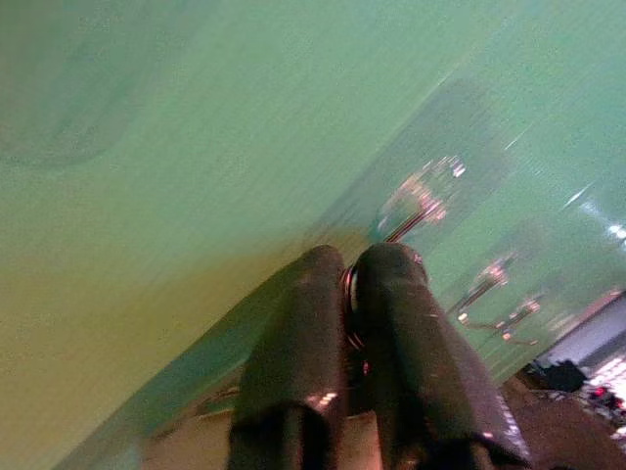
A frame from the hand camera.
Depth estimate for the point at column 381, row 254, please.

92 mm

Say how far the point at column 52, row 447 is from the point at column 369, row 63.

121 mm

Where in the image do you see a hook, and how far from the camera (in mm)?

column 428, row 193, 108 mm

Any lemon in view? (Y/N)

N

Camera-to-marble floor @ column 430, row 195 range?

I can't spot any marble floor.

